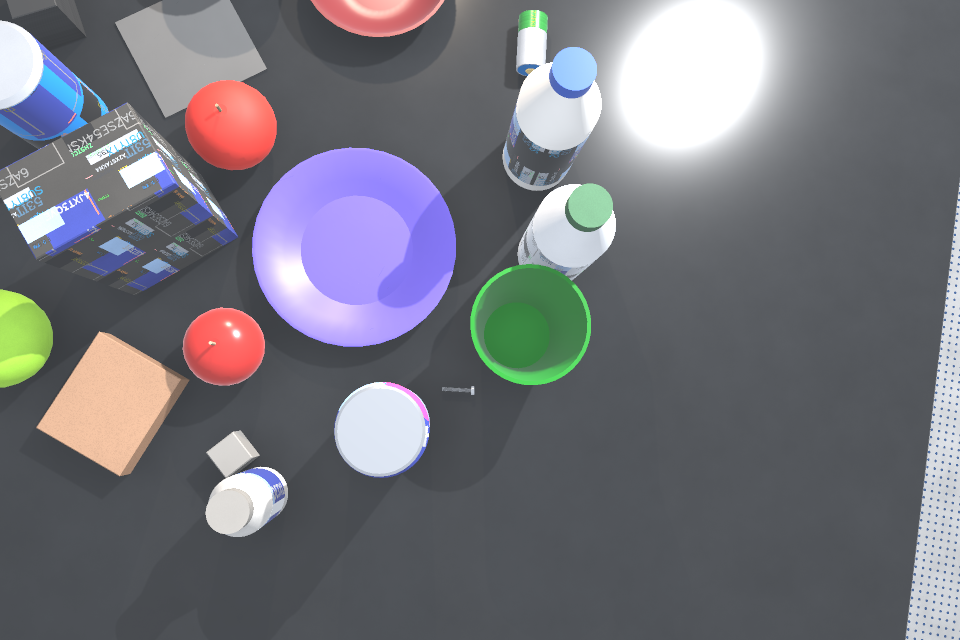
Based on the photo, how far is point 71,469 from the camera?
615 mm

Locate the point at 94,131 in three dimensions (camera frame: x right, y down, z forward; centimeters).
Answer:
(-25.0, -12.2, 48.4)

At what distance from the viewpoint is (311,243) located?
64.4 centimetres

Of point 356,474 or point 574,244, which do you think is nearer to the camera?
point 574,244

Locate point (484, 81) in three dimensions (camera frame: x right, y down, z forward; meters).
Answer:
(0.004, -0.215, 0.674)

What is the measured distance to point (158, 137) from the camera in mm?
531

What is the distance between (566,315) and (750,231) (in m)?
0.205

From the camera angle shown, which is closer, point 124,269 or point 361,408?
point 361,408

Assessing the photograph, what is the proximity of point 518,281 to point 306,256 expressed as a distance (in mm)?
189

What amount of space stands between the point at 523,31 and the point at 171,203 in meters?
0.338

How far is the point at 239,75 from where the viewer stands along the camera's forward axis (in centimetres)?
65.7

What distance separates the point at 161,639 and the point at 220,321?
26.4 centimetres

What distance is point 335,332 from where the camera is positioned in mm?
623

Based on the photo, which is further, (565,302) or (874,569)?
(874,569)

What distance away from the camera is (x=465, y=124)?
2.192 feet

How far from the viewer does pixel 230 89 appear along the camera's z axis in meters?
0.594

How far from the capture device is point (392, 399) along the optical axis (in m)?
0.493
